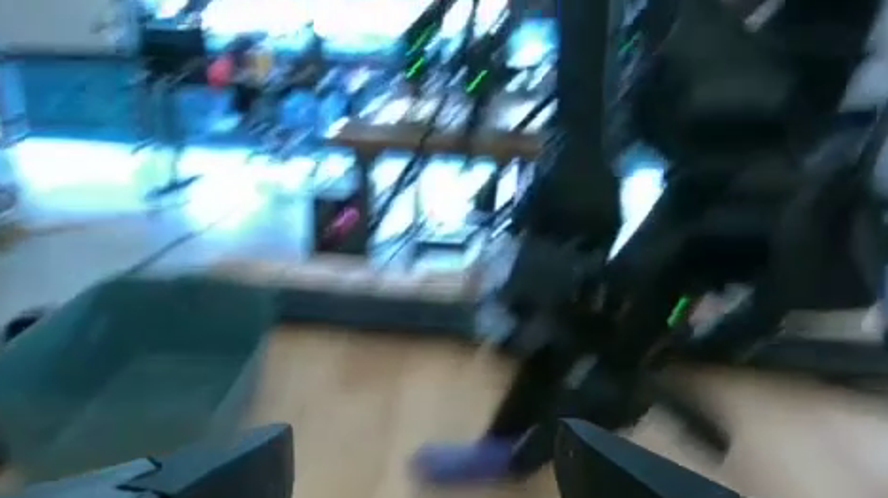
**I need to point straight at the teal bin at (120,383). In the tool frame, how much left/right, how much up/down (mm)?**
Left 205 millimetres, then down 140 millimetres.

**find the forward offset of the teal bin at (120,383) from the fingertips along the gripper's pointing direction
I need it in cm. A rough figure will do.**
35 centimetres.

